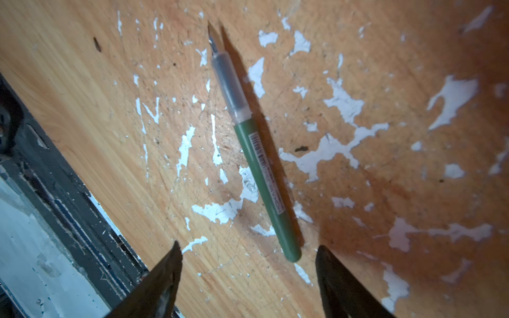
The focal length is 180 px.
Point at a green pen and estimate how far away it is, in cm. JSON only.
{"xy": [246, 129], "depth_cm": 9.0}
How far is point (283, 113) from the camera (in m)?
0.091
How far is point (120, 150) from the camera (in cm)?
14.2
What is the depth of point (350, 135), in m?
0.083
